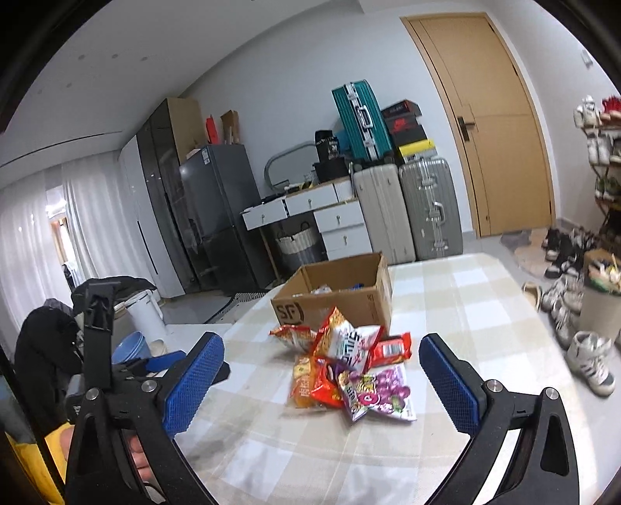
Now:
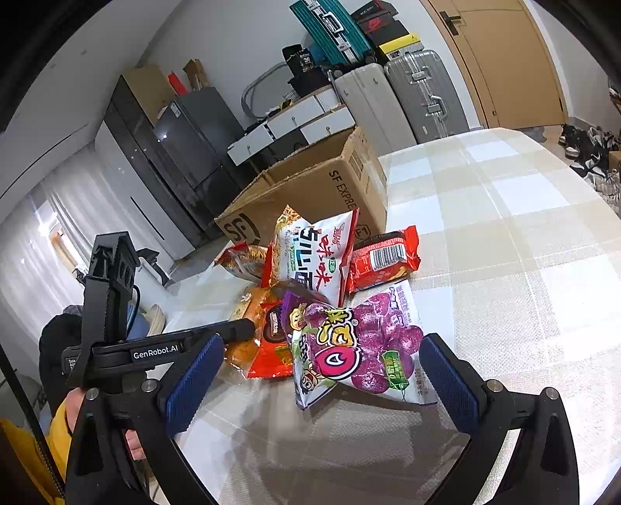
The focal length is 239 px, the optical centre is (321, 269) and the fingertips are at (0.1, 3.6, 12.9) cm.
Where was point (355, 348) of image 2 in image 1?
[376, 394]
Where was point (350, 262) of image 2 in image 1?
[372, 350]
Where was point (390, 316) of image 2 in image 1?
[393, 380]
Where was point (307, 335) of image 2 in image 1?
[352, 387]
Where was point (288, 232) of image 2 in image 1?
[340, 331]
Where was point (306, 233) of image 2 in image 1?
[353, 335]
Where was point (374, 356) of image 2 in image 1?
[386, 398]
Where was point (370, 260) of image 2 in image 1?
[382, 350]
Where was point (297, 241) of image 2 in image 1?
[346, 339]
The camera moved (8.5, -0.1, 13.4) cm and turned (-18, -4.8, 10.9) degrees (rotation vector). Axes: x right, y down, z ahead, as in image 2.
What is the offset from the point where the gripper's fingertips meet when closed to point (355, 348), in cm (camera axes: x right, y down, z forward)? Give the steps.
Match in image 1: (376, 394)
Lens distortion: too large to triangulate
Estimated depth ≈ 12.6 cm
Right of the camera ≈ 1.8 cm
Down from the camera ≈ 4.4 cm
From the fingertips = (right, down, depth) − fingertips = (1.8, 4.4, 12.6) − (0.1, 3.6, 12.9) = (1.7, 0.8, -0.3) cm
Is that point where the fingertips would close? yes
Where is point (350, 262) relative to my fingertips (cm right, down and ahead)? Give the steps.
Match in image 1: (372, 350)
Lens distortion: too large to triangulate
Estimated depth ≈ 18.4 cm
Right of the camera = (x − centre x) × depth / focal length = (350 − 321) × 18.4 / 239 = 2.2 cm
Down from the camera = (y − centre y) × depth / focal length = (262 − 269) × 18.4 / 239 = -0.5 cm
From the fingertips = (right, down, depth) − fingertips = (2.2, -0.5, 18.4) − (0.1, 3.6, 12.9) = (2.1, -4.1, 5.5) cm
Is that point where the fingertips would close? no
